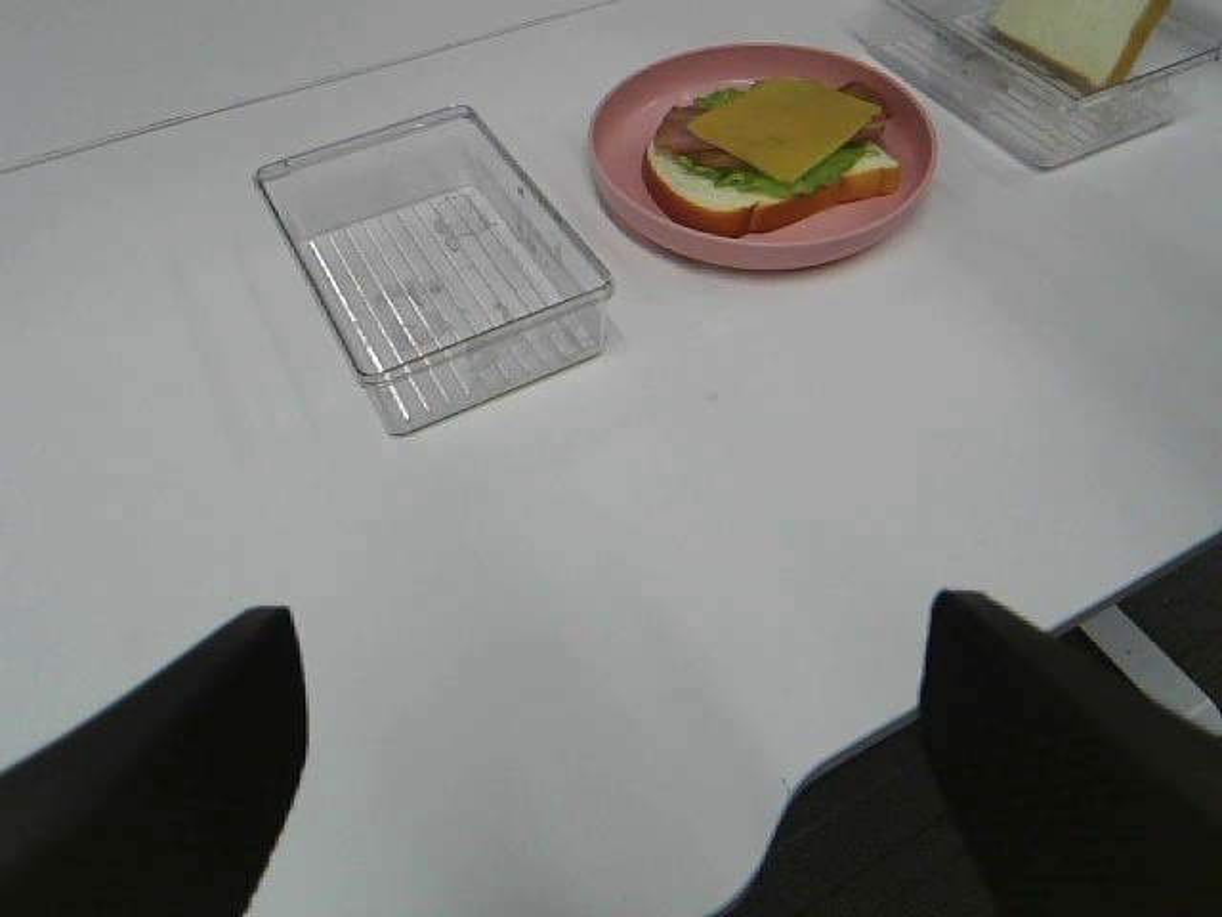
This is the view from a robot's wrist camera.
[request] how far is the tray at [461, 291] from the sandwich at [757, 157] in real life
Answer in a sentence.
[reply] The distance of the sandwich at [757, 157] from the tray at [461, 291] is about 189 millimetres.
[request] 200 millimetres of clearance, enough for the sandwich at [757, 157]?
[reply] Yes
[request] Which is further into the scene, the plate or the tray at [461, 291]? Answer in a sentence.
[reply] Measured from the camera, the farther of the plate and the tray at [461, 291] is the plate.
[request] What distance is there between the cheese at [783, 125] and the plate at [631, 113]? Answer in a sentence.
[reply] The real-world distance between the cheese at [783, 125] and the plate at [631, 113] is approximately 108 millimetres.
